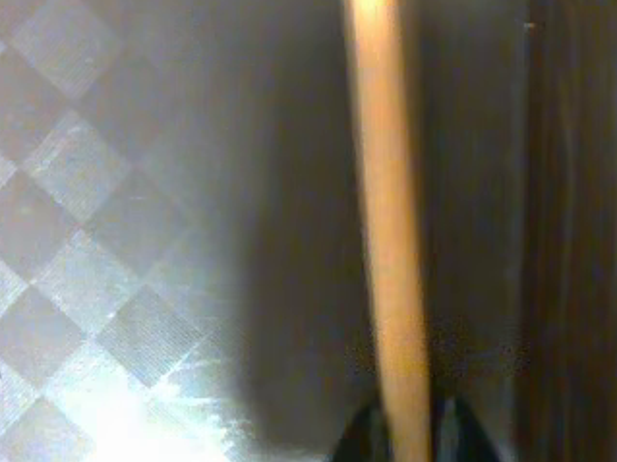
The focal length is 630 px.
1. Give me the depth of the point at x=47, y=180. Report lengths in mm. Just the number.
104
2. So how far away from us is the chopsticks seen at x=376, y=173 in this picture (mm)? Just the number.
94
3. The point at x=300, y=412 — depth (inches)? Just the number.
4.0
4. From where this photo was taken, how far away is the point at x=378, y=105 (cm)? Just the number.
9.3
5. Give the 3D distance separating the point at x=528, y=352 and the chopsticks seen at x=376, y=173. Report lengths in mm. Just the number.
38
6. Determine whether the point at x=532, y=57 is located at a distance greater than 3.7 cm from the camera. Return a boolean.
True
